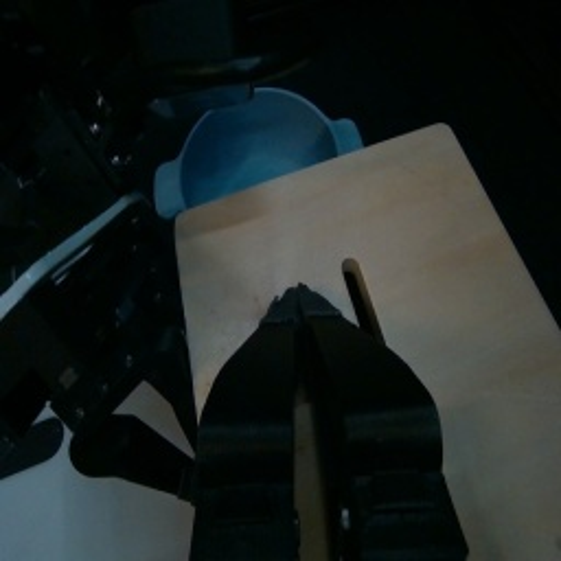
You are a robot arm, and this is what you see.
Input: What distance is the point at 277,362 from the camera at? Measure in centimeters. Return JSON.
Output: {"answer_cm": 9.2}
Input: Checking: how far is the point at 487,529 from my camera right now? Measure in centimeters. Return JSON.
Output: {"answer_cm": 10.9}
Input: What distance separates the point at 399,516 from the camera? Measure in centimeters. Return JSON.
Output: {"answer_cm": 6.6}
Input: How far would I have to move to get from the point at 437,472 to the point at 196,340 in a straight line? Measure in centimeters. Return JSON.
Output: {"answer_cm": 9.3}
